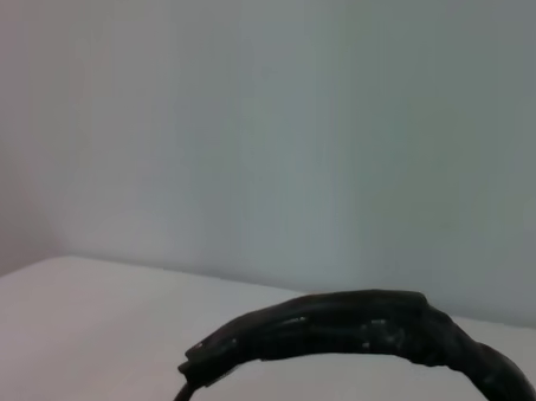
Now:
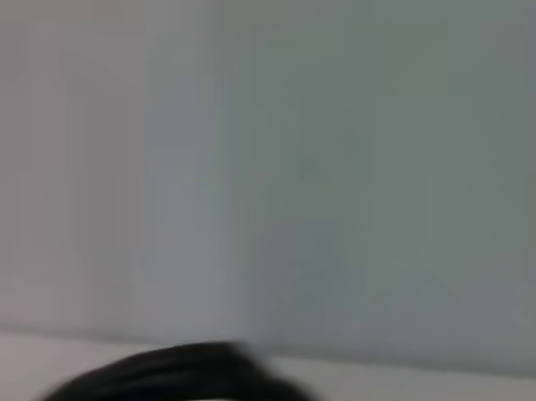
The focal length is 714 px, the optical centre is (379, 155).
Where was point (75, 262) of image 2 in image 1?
[188, 198]
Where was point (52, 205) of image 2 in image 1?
[167, 140]
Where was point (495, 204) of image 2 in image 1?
out of view
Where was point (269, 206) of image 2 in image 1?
[394, 152]
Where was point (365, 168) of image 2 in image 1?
[506, 116]
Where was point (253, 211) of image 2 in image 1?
[377, 156]
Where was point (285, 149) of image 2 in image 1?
[417, 92]
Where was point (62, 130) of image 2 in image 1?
[180, 64]
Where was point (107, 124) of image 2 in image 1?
[226, 59]
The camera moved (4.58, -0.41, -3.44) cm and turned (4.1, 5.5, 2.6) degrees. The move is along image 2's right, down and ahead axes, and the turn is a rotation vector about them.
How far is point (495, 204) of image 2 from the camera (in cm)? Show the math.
Match in image 1: out of view, so can't triangulate
Estimated depth ≈ 46.3 cm
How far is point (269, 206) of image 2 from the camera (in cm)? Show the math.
Match in image 1: (394, 152)
Lens distortion: small
Without the rotation = (394, 152) rotated by (-4.1, -5.5, -2.6) degrees = (326, 204)
Disparity in x = 326 - 269 = 57 px
Pixels from centre = 326 - 379 = -53 px
Depth = (focal length · move right - pixels from centre · move ahead) / disparity = (714 · 4.58 - (-53) · (-3.44)) / 57 = (3270.12 - 182.32) / 57 = 3087.8 / 57 = 54.2 cm
